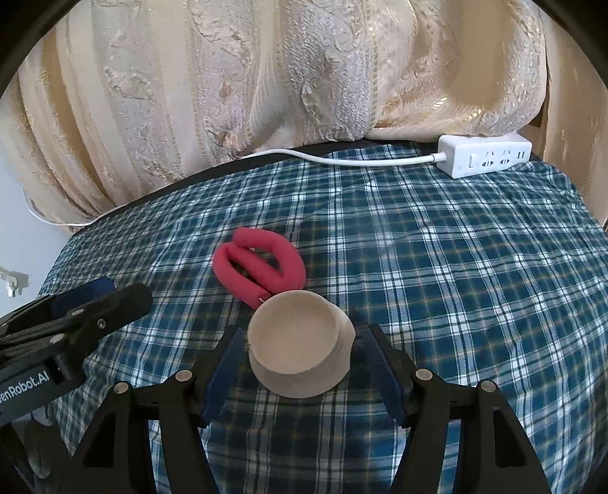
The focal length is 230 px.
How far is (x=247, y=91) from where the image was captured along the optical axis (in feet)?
0.800

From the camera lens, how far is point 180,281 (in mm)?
196

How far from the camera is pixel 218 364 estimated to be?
84mm

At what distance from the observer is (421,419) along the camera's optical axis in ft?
0.174

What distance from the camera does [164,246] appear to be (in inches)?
9.54

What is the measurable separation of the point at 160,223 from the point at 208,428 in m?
0.279

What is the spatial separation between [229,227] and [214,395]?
18.7cm

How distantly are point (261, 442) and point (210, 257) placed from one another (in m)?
0.164

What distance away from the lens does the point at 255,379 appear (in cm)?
12.6

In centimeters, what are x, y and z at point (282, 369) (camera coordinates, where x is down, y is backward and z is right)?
(4.9, -10.7, -1.1)

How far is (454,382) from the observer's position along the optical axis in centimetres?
9.8

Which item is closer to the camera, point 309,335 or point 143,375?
point 309,335

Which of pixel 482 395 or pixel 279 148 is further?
pixel 279 148

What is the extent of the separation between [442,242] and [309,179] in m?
0.166

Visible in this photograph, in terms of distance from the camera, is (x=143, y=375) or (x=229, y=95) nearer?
(x=143, y=375)

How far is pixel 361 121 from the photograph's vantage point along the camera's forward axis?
0.243 metres

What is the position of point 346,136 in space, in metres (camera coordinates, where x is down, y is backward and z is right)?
(-0.176, -0.276, 0.054)

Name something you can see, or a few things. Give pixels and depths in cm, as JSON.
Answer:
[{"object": "beige bowl", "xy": [300, 344], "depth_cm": 11.4}, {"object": "blue plaid cloth", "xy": [456, 274], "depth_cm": 14.0}, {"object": "curtain", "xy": [266, 76], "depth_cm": 21.0}, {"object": "white power strip", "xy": [486, 158], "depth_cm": 19.5}, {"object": "coiled pink foam roller", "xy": [262, 266], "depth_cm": 16.2}]
